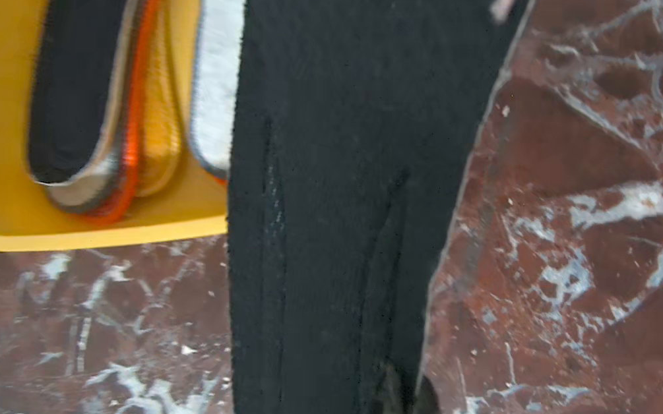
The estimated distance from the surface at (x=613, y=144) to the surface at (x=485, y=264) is 97 mm.
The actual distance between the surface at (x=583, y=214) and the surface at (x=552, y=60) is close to 85 mm.
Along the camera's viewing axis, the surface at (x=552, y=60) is 239 mm out.
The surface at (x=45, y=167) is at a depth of 310 mm.
